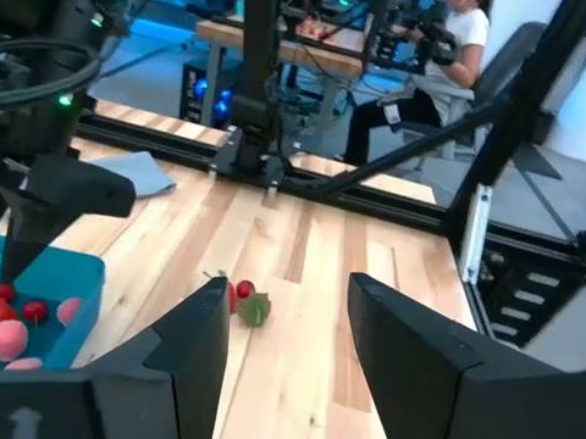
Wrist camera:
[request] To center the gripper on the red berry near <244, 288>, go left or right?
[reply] Relative to the gripper, the red berry near <244, 288> is on the left.
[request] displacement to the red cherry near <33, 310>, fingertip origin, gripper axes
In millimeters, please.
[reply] My fingers reach the red cherry near <33, 310> once I move 222 millimetres to the left, 155 millimetres down and 233 millimetres forward.
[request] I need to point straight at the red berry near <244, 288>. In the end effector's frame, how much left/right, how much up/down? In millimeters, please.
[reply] The sideways and vertical offset from the gripper's axis to the red berry near <244, 288> is 18 millimetres to the left and 173 millimetres down.
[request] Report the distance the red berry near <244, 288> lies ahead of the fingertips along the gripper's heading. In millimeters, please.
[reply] To be level with the red berry near <244, 288>, the gripper must still advance 310 millimetres.
